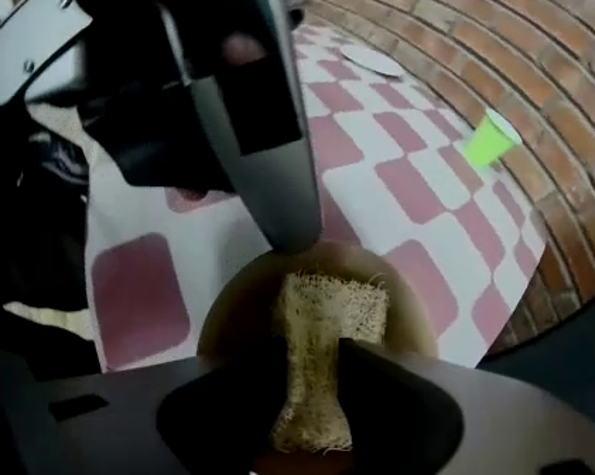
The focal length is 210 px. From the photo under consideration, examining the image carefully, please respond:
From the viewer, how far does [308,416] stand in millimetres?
96

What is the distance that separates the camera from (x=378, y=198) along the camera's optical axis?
0.201 m

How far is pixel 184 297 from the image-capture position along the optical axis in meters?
0.136

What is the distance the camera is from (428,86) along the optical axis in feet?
1.264

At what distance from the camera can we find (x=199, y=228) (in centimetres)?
15.9

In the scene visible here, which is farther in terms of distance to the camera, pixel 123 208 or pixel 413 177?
pixel 413 177

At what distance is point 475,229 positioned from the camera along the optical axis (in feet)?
0.697

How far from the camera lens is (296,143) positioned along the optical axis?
62 mm

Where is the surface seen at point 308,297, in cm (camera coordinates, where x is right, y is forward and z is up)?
(0.6, 11.3, -3.2)

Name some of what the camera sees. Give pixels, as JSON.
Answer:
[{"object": "bowl", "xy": [226, 310]}]

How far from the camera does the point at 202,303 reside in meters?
0.137

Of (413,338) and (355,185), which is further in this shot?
(355,185)

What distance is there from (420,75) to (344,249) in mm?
543

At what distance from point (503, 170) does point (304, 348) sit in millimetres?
485

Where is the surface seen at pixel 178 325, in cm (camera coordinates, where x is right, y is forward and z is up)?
(-7.9, 12.7, -5.8)

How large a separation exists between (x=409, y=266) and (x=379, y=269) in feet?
0.251

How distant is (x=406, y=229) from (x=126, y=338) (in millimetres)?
244

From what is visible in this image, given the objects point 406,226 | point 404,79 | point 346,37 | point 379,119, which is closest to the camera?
point 406,226
